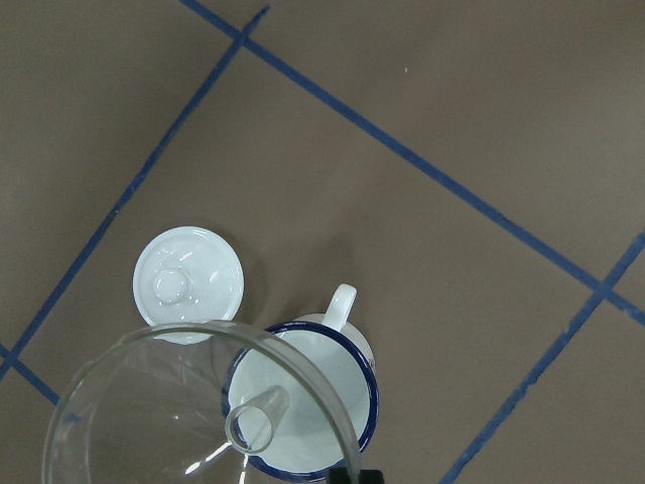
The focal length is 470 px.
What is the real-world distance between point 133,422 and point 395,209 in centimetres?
27.2

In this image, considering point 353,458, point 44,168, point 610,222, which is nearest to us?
point 353,458

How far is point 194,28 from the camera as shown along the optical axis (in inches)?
17.79

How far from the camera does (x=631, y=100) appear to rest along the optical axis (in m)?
0.389

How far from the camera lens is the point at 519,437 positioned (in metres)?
0.394

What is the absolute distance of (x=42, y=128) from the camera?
1.552 ft

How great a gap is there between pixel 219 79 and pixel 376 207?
19.3 centimetres

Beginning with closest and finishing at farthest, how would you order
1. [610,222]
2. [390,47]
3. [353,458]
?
[353,458] → [610,222] → [390,47]

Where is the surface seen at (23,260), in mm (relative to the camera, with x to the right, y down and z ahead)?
(-300, 16, 469)

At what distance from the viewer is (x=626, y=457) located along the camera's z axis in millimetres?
380

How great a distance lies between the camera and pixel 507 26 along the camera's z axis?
40.8 cm

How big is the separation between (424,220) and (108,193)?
0.304 meters

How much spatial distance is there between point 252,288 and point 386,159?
0.169 metres

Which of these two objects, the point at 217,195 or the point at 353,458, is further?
the point at 217,195

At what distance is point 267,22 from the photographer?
1.446 ft

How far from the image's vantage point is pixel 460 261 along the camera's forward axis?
1.330 feet

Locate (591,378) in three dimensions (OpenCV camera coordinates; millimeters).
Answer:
(222, 111, 387)

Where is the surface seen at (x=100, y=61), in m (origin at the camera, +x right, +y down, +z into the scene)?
(-0.222, -0.183, 0.466)

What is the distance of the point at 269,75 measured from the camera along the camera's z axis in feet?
1.432

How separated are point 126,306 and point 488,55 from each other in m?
0.404

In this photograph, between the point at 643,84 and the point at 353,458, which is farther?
the point at 643,84

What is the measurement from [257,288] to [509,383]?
23.4 centimetres
